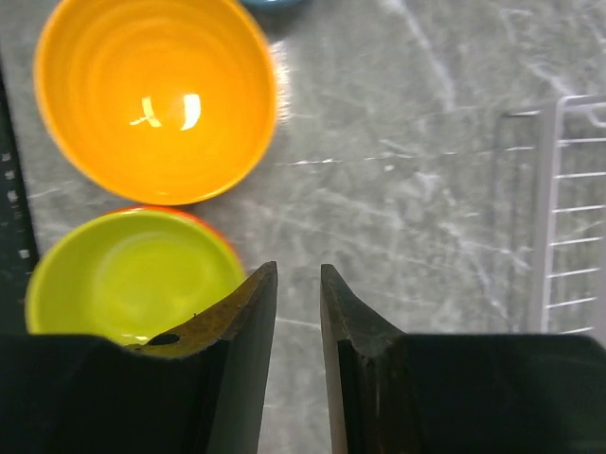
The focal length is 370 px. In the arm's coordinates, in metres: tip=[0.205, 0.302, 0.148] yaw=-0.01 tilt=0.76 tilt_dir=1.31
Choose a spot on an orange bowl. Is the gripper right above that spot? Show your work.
Orange bowl: pixel (156, 89)
Going straight down, the gripper lands at: (264, 223)
Gap right in the image ≈ -0.068 m
Gap up in the image ≈ 0.091 m
Image right, in the arm's axes = (cos(yaw), sin(yaw)) = (cos(-0.01), sin(-0.01)) = (1.000, -0.010)
Image up, in the arm's axes = (-sin(yaw), cos(yaw)) = (0.010, 1.000)
Move = gap right × image right + gap up × image up = -0.068 × (1.000, -0.010) + 0.091 × (0.010, 1.000) = (-0.067, 0.092) m
Target = tip + move = (0.205, 0.302) + (-0.067, 0.092) = (0.138, 0.394) m
Length of the move = √((-0.067)² + 0.092²) = 0.114 m
Lined up (within 0.02 m)? 0.114 ≥ 0.02, so no
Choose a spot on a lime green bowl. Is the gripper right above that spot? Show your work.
Lime green bowl: pixel (135, 271)
Going straight down, the gripper lands at: (264, 223)
Gap right in the image ≈ -0.087 m
Gap up in the image ≈ -0.026 m
Image right, in the arm's axes = (cos(yaw), sin(yaw)) = (cos(-0.01), sin(-0.01)) = (1.000, -0.010)
Image up, in the arm's axes = (-sin(yaw), cos(yaw)) = (0.010, 1.000)
Move = gap right × image right + gap up × image up = -0.087 × (1.000, -0.010) + (-0.026) × (0.010, 1.000) = (-0.087, -0.025) m
Target = tip + move = (0.205, 0.302) + (-0.087, -0.025) = (0.118, 0.277) m
Length of the move = √((-0.087)² + (-0.025)²) = 0.091 m
Lined up (within 0.02 m)? 0.091 ≥ 0.02, so no
